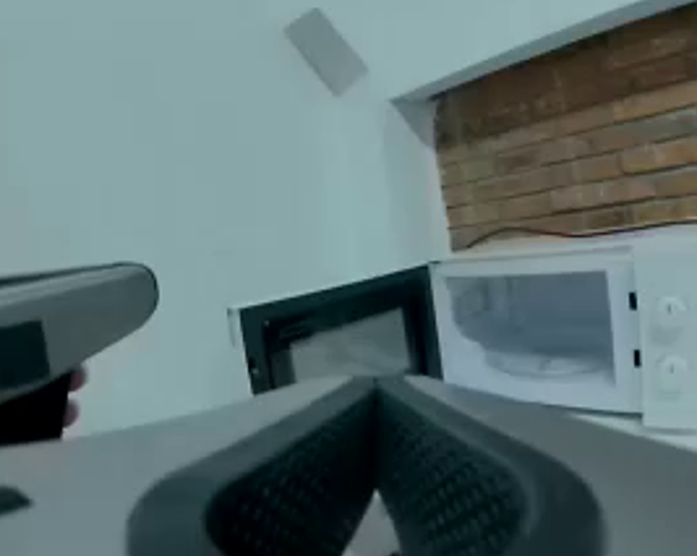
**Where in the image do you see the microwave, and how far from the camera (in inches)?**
(573, 304), 30.1 in

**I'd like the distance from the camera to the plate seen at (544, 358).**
Approximately 26.5 in

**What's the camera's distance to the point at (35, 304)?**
Approximately 4.1 in

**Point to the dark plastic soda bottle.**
No dark plastic soda bottle in view, so I can't say.

